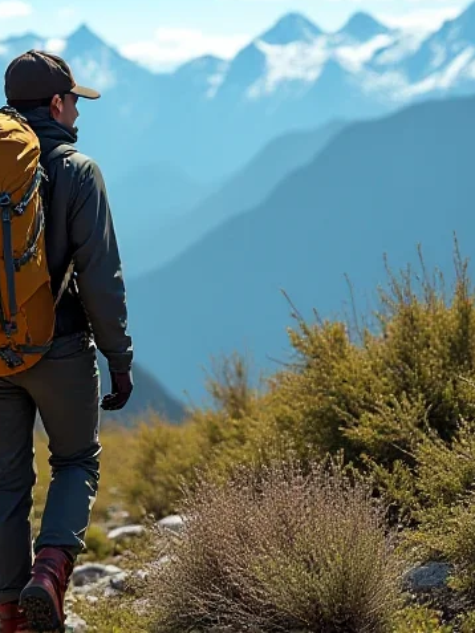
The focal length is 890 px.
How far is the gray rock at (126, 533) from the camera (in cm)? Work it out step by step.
Edge pixels: (106, 537), (145, 526)
True size ≈ 37.8 cm
Size in the image = √((145 − 106)² + (537 − 526)²) = 41 px
Distance = focal length × true size ÷ size in the image = 890 × 37.8 ÷ 41 = 820.5 cm
